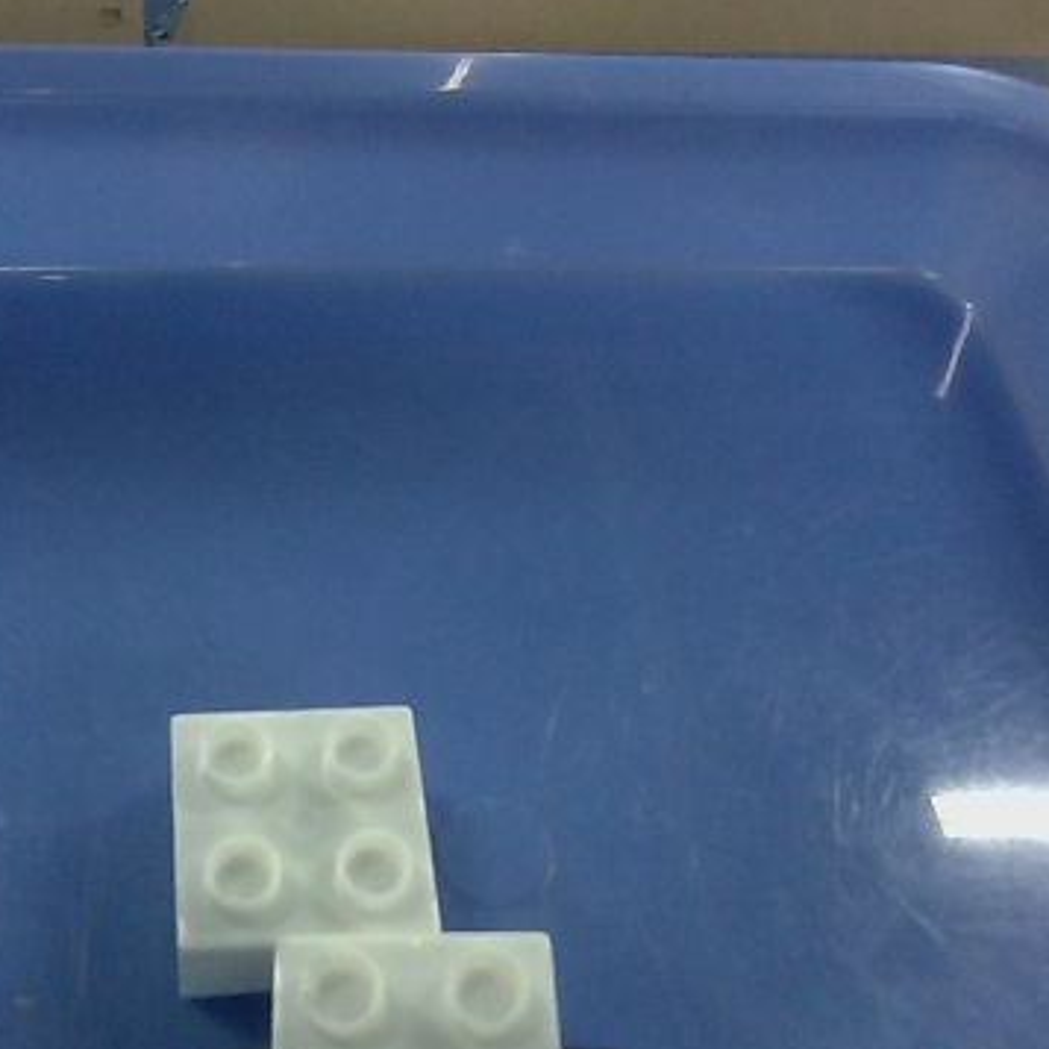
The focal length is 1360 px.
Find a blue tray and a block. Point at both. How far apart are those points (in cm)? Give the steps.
Blue tray: at (750, 439), depth ≈ 23.5 cm
Block: at (298, 806), depth ≈ 17.0 cm
Offset in the image plane ≈ 9.5 cm
Depth offset = 23.5 − 17.0 = 6.5 cm
Distance = √(offset in the image plane² + depth offset²) = √(9.5² + 6.5²) = 11.5 cm
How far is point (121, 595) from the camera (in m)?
0.209
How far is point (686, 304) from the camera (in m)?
0.251
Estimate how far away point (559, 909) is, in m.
0.187
